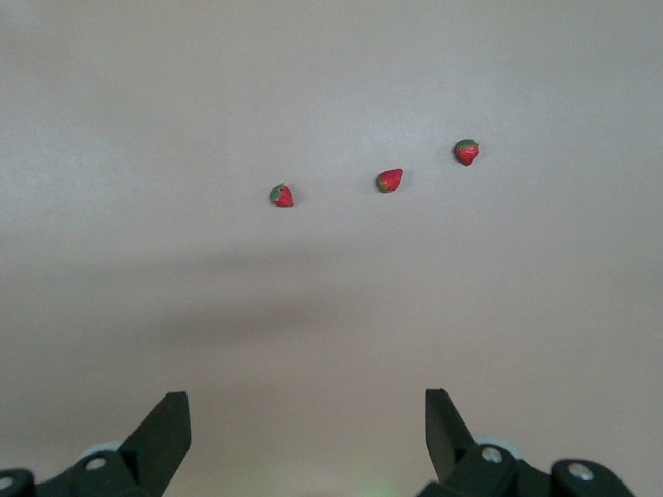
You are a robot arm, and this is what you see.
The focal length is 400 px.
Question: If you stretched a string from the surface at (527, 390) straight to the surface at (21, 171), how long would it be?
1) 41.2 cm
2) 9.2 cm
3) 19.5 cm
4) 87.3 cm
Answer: 4)

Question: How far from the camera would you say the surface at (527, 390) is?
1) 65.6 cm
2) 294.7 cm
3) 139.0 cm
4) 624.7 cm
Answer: 1)

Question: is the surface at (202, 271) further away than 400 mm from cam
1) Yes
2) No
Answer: 1)

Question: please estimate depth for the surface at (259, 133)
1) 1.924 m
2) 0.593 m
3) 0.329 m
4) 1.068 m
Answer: 2)

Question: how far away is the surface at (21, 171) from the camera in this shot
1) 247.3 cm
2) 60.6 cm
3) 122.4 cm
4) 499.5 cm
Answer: 2)

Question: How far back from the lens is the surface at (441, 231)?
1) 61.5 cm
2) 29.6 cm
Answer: 1)

